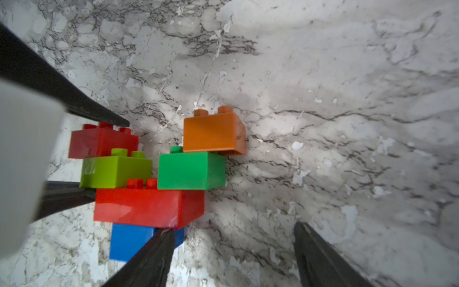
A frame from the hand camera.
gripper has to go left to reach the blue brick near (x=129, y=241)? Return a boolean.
true
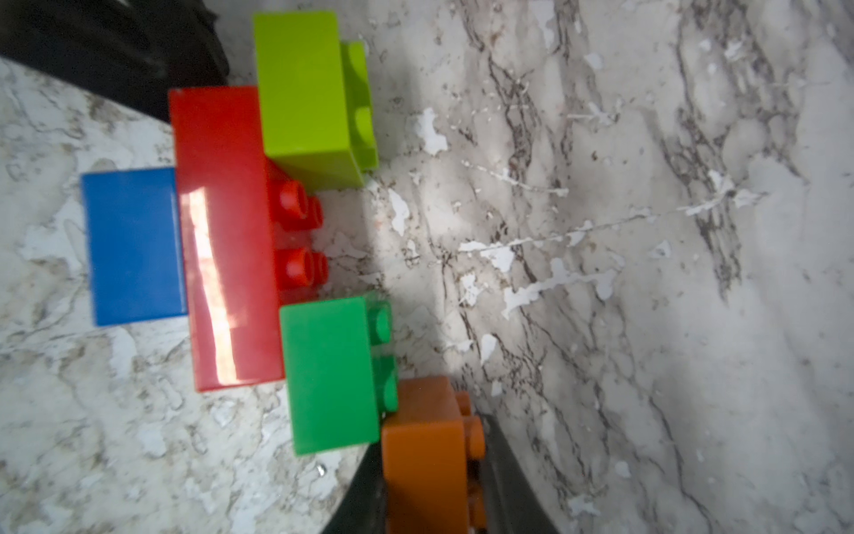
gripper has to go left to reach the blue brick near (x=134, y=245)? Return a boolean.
true
